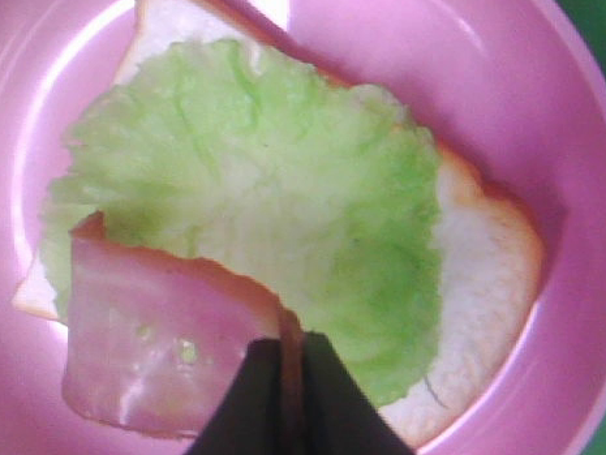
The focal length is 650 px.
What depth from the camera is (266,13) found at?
0.180m

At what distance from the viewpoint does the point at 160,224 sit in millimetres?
177

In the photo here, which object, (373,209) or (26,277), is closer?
(373,209)

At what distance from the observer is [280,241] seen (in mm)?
174

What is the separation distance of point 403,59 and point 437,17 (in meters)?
0.014

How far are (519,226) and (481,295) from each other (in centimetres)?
2.0

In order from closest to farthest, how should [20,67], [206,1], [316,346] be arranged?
1. [316,346]
2. [206,1]
3. [20,67]

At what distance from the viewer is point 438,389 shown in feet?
0.591

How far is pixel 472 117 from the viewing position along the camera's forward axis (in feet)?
0.587

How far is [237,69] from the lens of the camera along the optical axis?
0.164 m

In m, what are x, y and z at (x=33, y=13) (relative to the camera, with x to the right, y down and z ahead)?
(-0.076, -0.060, 0.180)

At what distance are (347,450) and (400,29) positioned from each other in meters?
0.126

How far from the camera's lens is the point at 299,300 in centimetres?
17.8

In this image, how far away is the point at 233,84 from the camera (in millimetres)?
164

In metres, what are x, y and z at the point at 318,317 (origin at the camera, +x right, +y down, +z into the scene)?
(0.004, 0.024, 0.178)

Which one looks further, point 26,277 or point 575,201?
point 26,277

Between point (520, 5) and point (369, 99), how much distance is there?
3.9 cm

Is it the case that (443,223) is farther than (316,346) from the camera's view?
Yes

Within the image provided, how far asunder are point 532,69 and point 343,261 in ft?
0.216

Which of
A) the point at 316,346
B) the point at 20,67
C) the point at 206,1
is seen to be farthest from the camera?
the point at 20,67

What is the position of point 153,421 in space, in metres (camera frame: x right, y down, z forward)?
(-0.031, 0.040, 0.134)

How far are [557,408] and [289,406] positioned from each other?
0.325 feet

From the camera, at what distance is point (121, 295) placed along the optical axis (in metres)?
0.135
